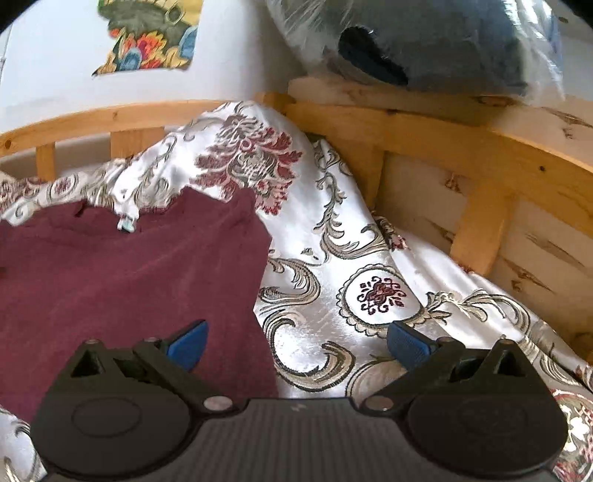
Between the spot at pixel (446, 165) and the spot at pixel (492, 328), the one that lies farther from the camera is the spot at pixel (446, 165).
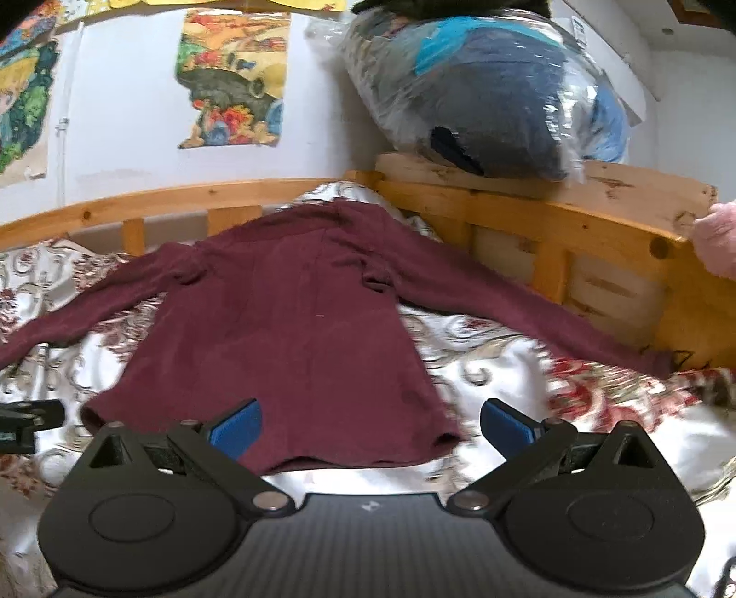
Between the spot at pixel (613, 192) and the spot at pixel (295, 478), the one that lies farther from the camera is the spot at pixel (613, 192).
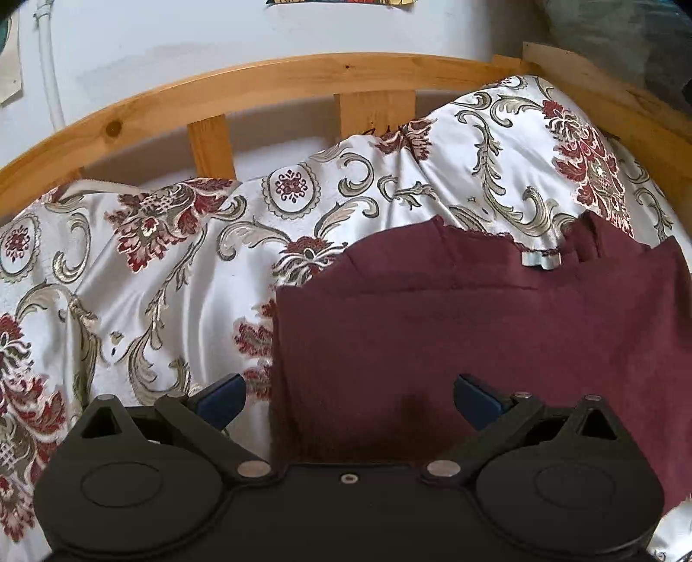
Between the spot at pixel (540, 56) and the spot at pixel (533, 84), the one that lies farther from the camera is the spot at pixel (540, 56).
